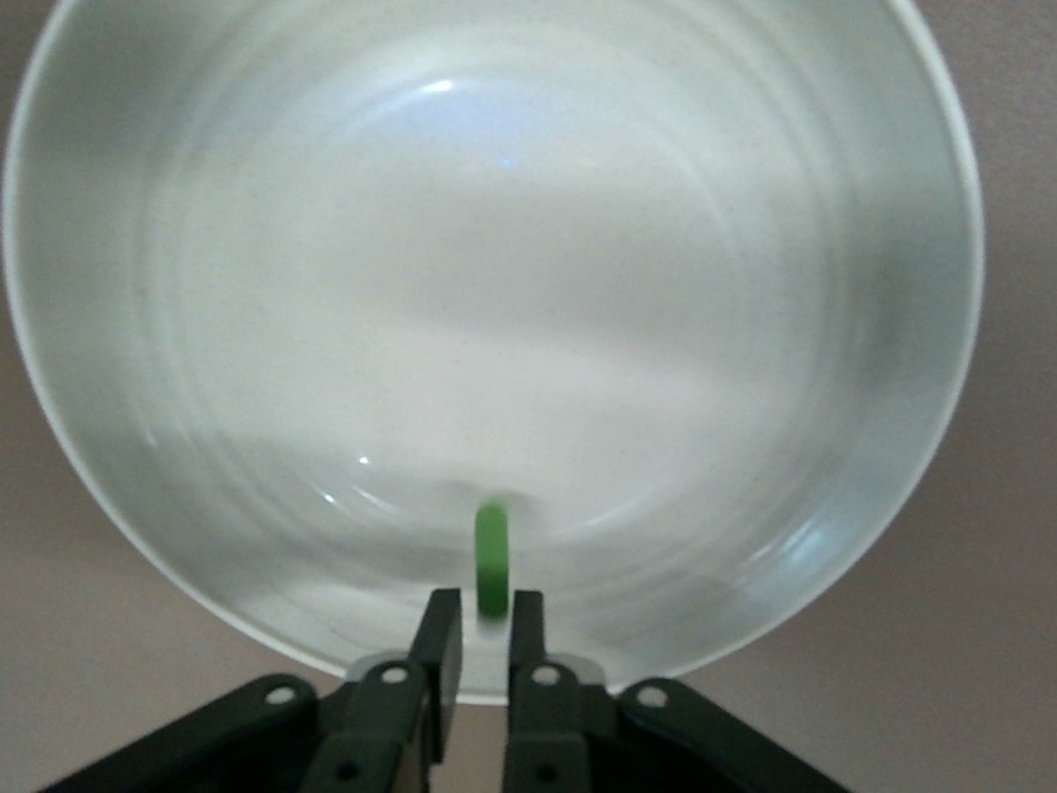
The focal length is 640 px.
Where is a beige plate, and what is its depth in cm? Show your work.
Location: (497, 248)
Edge pixels: (22, 352), (970, 352)
Span in pixels = 970 − 22 = 948 px
Real span ≈ 19.5 cm
Distance = focal length × real span / span in pixels = 640 × 19.5 / 948 = 13.2 cm
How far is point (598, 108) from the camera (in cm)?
12.9
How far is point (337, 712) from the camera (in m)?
0.114
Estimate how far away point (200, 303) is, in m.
0.147
